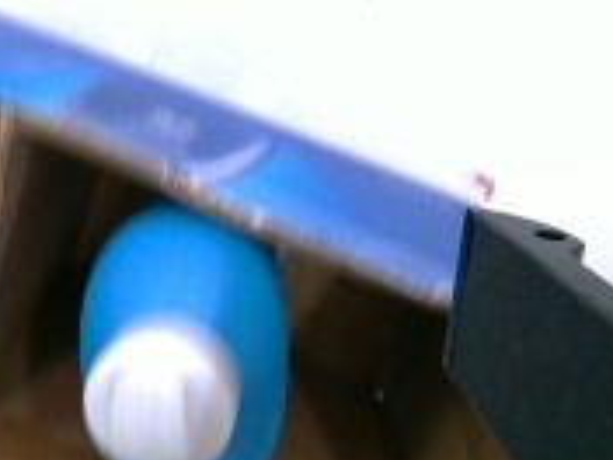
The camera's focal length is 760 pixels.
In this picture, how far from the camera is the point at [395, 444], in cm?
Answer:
33.7
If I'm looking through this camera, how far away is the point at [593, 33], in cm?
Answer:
32.9
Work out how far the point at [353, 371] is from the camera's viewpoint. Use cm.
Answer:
37.0
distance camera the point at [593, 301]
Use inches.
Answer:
3.3
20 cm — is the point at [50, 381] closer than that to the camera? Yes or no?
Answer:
no
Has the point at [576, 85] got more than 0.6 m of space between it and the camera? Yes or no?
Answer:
no
